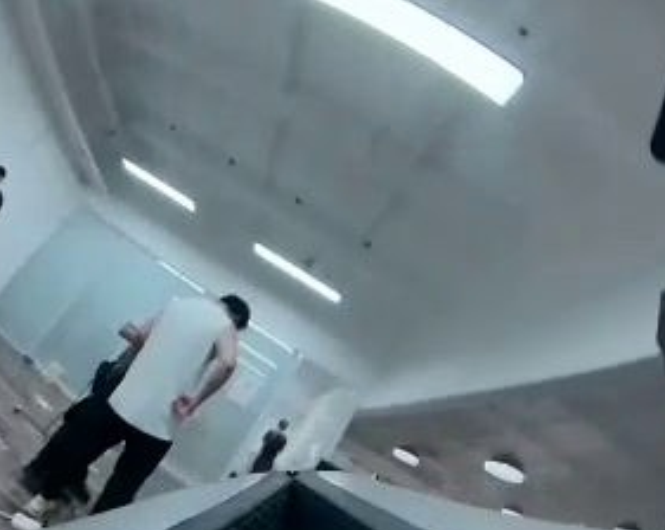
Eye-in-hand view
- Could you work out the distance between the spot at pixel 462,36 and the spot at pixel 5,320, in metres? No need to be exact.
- 5.86 metres
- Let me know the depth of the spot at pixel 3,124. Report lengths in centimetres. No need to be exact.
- 310 centimetres
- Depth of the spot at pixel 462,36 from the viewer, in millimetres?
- 1493 millimetres
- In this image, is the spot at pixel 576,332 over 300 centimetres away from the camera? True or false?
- false
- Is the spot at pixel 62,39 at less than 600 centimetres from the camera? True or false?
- true
